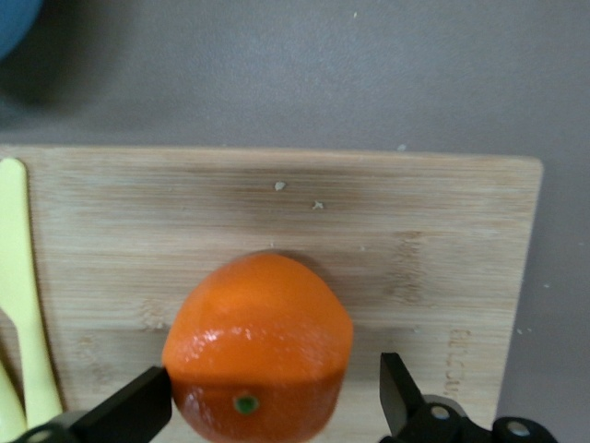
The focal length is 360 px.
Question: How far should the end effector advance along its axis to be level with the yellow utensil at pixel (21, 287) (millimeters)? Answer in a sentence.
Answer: The forward distance from the fingertips along the tool axis to the yellow utensil at pixel (21, 287) is 8 millimeters.

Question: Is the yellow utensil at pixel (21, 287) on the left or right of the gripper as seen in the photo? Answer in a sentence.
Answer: Relative to the end effector, the yellow utensil at pixel (21, 287) falls on the left.

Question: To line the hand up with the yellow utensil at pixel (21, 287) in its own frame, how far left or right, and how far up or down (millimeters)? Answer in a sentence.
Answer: The in-plane displacement from the gripper axis to the yellow utensil at pixel (21, 287) amounts to 122 millimeters to the left and 32 millimeters up.

